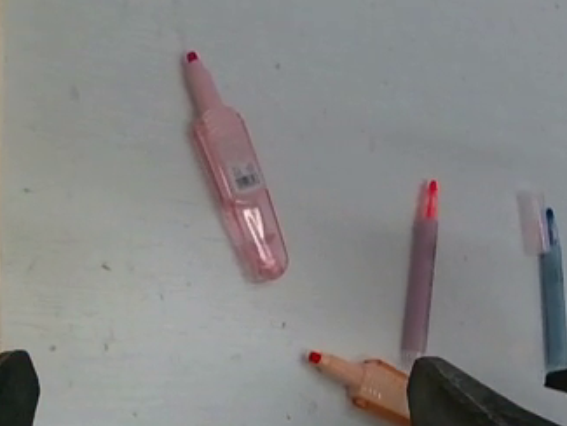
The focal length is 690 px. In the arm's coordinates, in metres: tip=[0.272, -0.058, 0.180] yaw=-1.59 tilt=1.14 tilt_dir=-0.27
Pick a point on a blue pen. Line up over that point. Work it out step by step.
Blue pen: pixel (557, 351)
Where the gripper would land: (51, 397)
Gap right in the image ≈ 0.307 m
Gap up in the image ≈ 0.035 m
Image right, in the arm's axes = (cos(yaw), sin(yaw)) = (cos(-1.59), sin(-1.59)) = (-0.019, -1.000)
Image up, in the arm's axes = (-sin(yaw), cos(yaw)) = (1.000, -0.019)
Move = gap right × image right + gap up × image up = 0.307 × (-0.019, -1.000) + 0.035 × (1.000, -0.019) = (0.029, -0.308) m
New position = tip + move = (0.272, -0.058) + (0.029, -0.308) = (0.301, -0.366) m
Distance to move = √(0.029² + (-0.308)²) = 0.309 m
Already lined up (within 0.02 m)? 0.309 ≥ 0.02, so no
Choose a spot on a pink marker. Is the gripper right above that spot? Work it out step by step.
Pink marker: pixel (224, 142)
Where the gripper would land: (51, 397)
Gap right in the image ≈ 0.072 m
Gap up in the image ≈ 0.124 m
Image right, in the arm's axes = (cos(yaw), sin(yaw)) = (cos(-1.59), sin(-1.59)) = (-0.019, -1.000)
Image up, in the arm's axes = (-sin(yaw), cos(yaw)) = (1.000, -0.019)
Move = gap right × image right + gap up × image up = 0.072 × (-0.019, -1.000) + 0.124 × (1.000, -0.019) = (0.123, -0.074) m
New position = tip + move = (0.272, -0.058) + (0.123, -0.074) = (0.395, -0.132) m
Distance to move = √(0.123² + (-0.074)²) = 0.144 m
Lined up (within 0.02 m)? 0.144 ≥ 0.02, so no
